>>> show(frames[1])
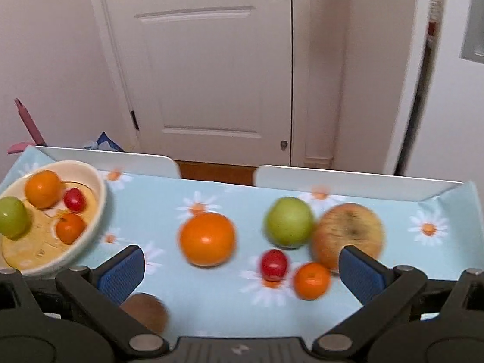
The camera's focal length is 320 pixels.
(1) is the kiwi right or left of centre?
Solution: Left.
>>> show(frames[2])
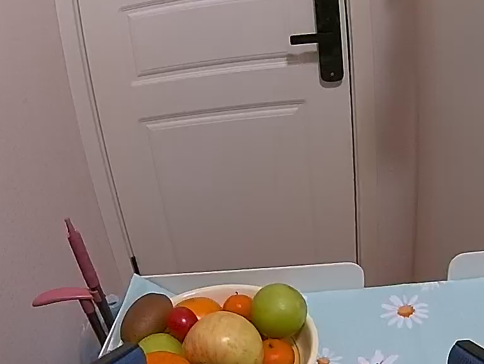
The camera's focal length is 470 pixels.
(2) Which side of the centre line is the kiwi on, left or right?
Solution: Left.
